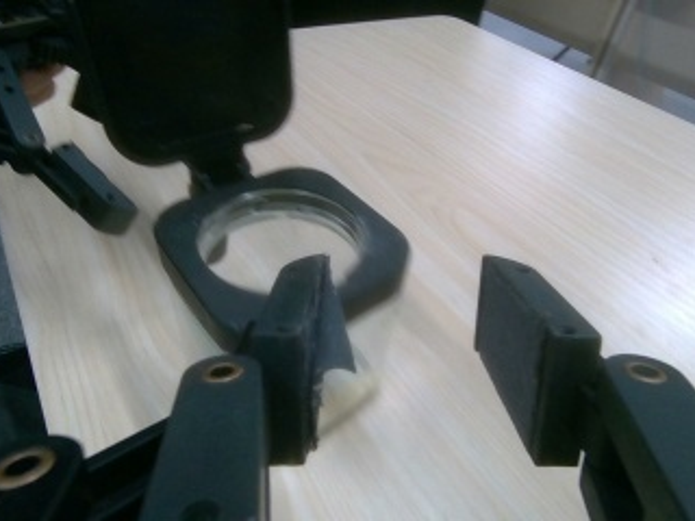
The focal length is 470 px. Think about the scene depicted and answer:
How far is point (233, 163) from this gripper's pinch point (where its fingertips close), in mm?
102

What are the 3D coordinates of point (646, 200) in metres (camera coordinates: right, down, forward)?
(0.231, -0.046, 0.357)

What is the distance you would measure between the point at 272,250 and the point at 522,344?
21.1cm

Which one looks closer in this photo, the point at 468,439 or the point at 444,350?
the point at 468,439

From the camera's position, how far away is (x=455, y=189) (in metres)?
0.343

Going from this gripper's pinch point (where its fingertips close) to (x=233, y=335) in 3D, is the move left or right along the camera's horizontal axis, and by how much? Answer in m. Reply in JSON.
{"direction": "left", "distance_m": 0.040}

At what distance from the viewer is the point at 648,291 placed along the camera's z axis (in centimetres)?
28.0

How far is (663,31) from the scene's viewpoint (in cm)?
124.2

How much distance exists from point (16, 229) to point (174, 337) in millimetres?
128

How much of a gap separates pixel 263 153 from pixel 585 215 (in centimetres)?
24.0

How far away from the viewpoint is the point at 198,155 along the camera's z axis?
0.571ft

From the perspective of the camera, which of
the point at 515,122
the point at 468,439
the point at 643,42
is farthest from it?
the point at 643,42

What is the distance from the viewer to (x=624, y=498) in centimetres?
6.1

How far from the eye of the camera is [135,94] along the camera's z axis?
151mm

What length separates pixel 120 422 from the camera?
19.5 centimetres

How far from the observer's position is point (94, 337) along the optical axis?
0.739ft

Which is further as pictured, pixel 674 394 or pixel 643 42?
pixel 643 42

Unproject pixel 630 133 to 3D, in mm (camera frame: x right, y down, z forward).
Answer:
(270, -121, 441)

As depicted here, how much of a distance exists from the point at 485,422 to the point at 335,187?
0.122 m

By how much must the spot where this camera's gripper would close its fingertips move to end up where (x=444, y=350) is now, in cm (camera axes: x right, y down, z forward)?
(3.7, 3.6, 12.2)

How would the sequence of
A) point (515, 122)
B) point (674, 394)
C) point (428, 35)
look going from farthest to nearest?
point (428, 35) → point (515, 122) → point (674, 394)

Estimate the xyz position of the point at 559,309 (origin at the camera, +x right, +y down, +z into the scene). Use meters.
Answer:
(0.035, 0.008, 0.077)

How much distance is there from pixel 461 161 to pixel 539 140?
9.2 centimetres

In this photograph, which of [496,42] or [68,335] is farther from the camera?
[496,42]

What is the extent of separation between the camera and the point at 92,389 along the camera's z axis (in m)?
0.205

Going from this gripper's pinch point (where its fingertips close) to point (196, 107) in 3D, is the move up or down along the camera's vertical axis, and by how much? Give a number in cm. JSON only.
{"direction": "up", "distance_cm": 6.1}

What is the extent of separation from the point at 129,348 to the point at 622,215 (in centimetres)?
33.2
